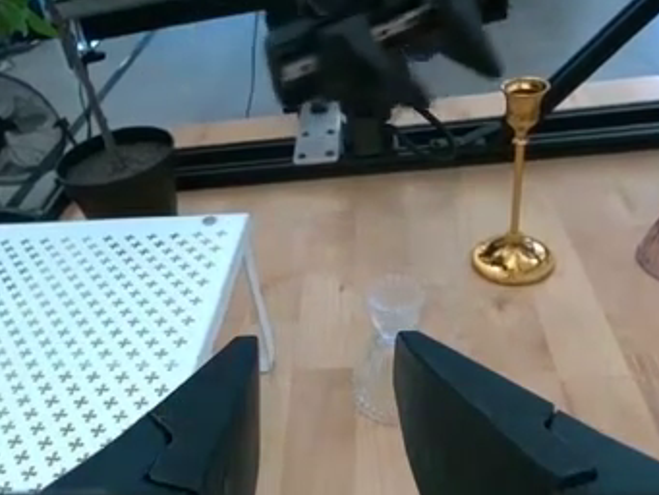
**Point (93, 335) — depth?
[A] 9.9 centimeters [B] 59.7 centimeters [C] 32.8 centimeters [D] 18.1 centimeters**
C

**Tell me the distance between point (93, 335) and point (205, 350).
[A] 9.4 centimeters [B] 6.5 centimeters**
B

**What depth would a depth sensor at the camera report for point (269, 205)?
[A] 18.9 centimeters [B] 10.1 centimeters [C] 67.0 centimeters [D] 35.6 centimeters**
C

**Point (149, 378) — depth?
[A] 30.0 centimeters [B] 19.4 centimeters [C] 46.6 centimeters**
A

